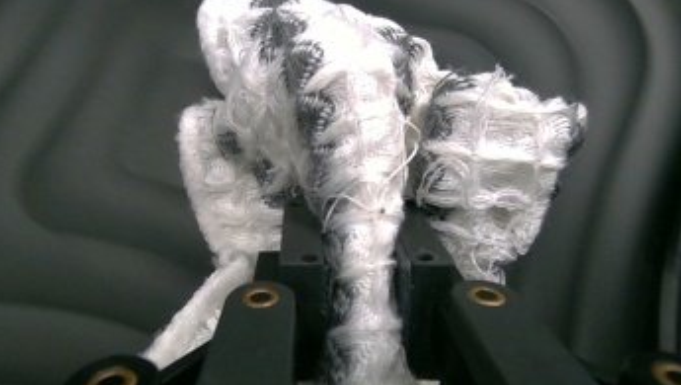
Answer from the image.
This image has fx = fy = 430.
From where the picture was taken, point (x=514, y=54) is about seven inches away.
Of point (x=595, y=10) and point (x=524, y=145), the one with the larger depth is point (x=595, y=10).
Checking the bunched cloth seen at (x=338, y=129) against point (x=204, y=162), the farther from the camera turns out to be point (x=204, y=162).
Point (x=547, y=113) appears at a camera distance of four inches.
